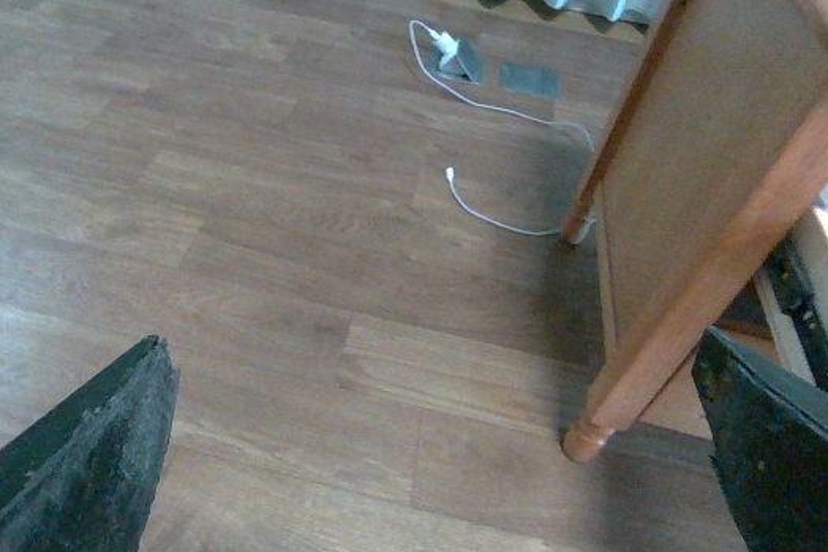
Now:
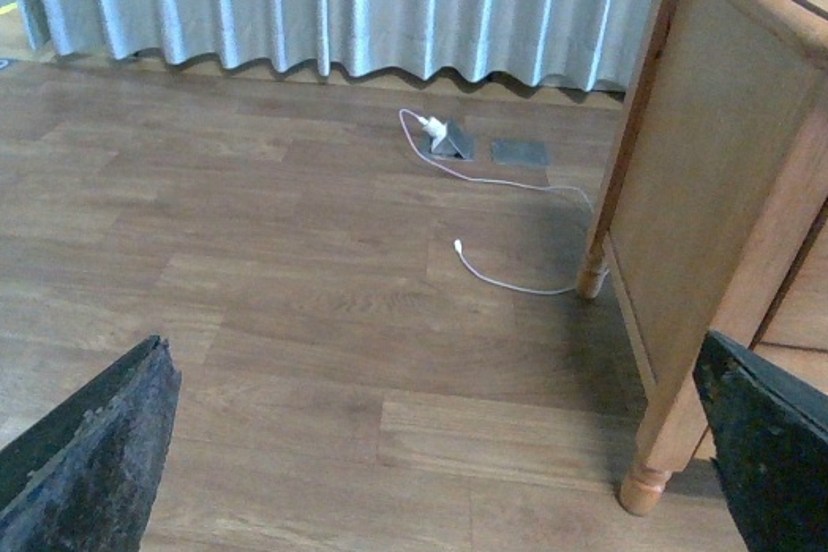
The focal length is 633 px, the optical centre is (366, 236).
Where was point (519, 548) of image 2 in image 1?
[459, 480]
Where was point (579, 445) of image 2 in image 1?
[535, 389]
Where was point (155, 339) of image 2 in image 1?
on the gripper
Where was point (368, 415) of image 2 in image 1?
[334, 336]
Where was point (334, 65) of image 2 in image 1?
out of view
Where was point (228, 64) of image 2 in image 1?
out of view
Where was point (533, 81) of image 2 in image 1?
[557, 3]
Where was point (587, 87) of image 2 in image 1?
[612, 17]
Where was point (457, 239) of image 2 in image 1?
[450, 167]
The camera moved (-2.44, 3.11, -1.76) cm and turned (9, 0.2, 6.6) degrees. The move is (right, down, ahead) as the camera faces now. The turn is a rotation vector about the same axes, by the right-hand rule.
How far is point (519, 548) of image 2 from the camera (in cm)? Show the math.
Match in image 1: (459, 480)
Lens distortion: small
Corrected for the turn = (459, 480) rotated by (-9, -0.2, -6.6) degrees = (499, 589)
Parallax in y = 589 - 548 = 41 px
Pixels from centre = 589 - 236 = 353 px
Depth = (focal length · move down - pixels from centre · move ahead) / parallax = (633 · 3.11 - 353 · (-1.76)) / 41 = (1968.63 - (-621.28)) / 41 = 2589.91 / 41 = 63.2 cm
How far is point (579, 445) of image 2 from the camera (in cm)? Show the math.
Match in image 1: (535, 389)
Lens distortion: small
Corrected for the turn = (535, 389) rotated by (-9, -0.2, -6.6) degrees = (564, 477)
Parallax in y = 477 - 445 = 32 px
Pixels from centre = 477 - 236 = 241 px
Depth = (focal length · move down - pixels from centre · move ahead) / parallax = (633 · 3.11 - 241 · (-1.76)) / 32 = (1968.63 - (-424.16)) / 32 = 2392.79 / 32 = 74.8 cm
